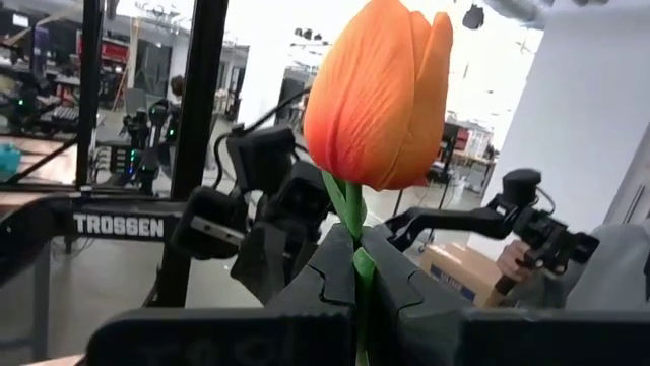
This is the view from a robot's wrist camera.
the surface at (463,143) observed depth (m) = 4.05
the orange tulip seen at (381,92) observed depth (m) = 0.08
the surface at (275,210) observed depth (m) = 0.32
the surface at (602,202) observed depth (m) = 2.39
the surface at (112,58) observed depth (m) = 3.89
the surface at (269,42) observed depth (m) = 3.84
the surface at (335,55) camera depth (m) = 0.08
